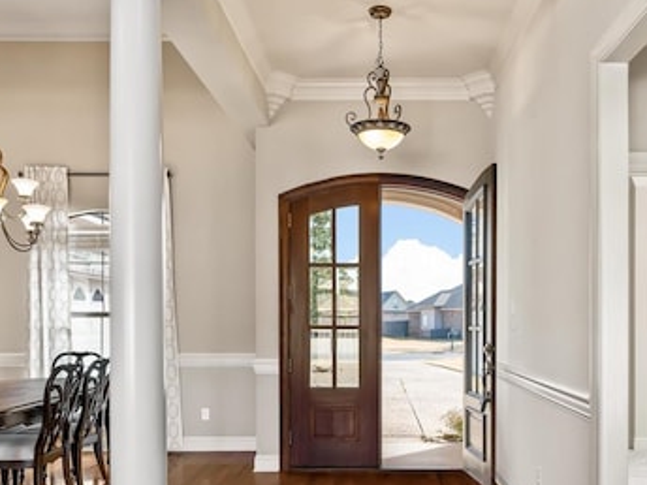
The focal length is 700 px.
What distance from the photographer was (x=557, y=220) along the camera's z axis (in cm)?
357

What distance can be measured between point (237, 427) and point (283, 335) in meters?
1.37

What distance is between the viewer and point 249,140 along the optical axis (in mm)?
6408

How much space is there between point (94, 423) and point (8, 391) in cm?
63

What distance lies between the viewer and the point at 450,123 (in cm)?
585

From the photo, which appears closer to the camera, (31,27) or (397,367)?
(31,27)

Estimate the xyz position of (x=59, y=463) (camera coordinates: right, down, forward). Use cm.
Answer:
(-226, 190, 607)

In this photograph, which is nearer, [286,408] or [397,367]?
[286,408]

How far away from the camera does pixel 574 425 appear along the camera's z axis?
3179mm

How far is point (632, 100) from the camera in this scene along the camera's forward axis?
3.66 m

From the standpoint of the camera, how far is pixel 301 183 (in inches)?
231

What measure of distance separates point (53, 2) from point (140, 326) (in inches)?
165

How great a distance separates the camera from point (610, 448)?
2.78 m

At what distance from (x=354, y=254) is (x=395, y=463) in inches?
72.7

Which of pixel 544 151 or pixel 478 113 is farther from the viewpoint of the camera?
pixel 478 113

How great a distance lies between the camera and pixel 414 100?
5863 millimetres

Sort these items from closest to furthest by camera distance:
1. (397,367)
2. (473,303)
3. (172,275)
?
(473,303), (172,275), (397,367)

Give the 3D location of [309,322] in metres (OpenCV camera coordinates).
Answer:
(-0.11, 0.67, 5.83)

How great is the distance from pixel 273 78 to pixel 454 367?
723 centimetres

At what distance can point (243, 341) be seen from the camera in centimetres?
659

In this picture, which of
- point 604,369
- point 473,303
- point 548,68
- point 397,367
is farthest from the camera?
point 397,367

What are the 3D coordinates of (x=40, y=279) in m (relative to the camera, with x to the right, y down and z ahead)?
(-2.59, 0.35, 6.66)

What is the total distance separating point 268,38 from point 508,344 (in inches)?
106
